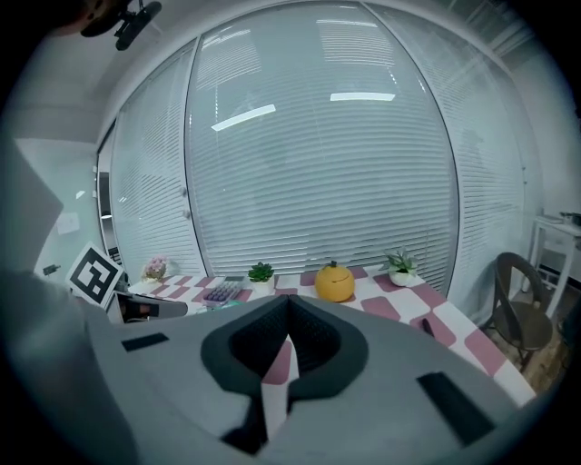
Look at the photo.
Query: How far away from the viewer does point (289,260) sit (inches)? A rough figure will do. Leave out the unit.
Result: 19
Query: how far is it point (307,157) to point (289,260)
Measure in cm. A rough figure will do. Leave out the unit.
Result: 35
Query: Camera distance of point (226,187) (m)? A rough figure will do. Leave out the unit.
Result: 0.46
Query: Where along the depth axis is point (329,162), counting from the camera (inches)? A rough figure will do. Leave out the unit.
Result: 16
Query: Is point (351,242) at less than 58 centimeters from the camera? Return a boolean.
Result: True
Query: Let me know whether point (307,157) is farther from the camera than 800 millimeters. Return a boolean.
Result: False
